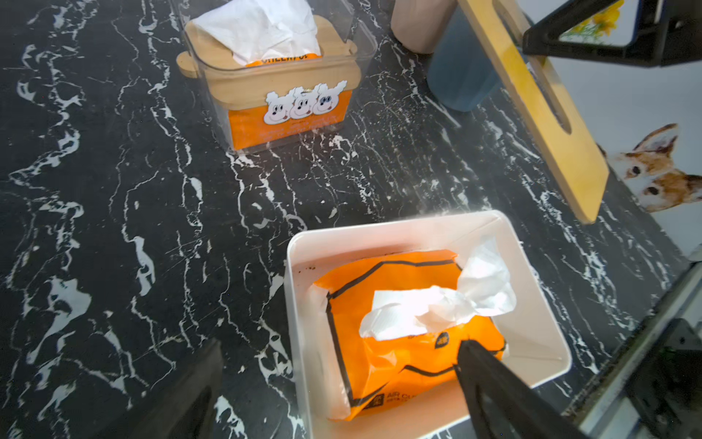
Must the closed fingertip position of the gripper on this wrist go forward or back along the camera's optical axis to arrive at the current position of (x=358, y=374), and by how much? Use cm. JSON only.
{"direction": "forward", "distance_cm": 5.9}

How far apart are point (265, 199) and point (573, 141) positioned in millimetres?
280

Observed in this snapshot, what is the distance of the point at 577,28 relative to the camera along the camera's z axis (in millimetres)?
187

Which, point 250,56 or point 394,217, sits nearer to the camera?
point 250,56

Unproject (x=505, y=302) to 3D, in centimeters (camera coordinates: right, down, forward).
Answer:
(11.1, 5.6, 16.7)

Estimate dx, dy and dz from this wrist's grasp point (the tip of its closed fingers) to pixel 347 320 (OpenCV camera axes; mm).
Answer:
(3, 19, 78)

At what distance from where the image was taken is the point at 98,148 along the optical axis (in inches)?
9.54

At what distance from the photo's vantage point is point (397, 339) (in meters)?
0.159

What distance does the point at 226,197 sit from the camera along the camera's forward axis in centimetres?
25.9

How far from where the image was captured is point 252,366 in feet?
0.685

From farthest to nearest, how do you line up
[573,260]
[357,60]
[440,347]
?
[573,260] > [357,60] > [440,347]

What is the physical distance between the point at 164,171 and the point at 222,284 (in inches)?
5.02

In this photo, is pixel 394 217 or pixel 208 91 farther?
pixel 394 217

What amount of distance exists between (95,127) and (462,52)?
1.514 ft

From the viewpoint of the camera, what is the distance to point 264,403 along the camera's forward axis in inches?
7.93

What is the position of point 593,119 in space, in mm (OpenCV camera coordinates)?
(554, -196, 539)

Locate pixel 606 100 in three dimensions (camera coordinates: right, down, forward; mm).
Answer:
(557, -226, 516)

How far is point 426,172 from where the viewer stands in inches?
13.94

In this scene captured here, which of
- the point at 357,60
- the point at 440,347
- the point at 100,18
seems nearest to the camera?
the point at 440,347

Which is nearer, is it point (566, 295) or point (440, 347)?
point (440, 347)

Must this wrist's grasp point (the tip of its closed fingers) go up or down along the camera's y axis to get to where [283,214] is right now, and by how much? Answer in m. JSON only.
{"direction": "up", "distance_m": 0.050}

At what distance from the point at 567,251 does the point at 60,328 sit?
23.00 inches

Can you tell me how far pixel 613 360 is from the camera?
0.315 m

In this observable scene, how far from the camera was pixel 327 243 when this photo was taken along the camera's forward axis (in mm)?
194

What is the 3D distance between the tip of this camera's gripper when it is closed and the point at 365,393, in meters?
0.079

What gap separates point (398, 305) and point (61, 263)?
0.885 ft

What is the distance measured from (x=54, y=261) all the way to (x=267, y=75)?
0.226m
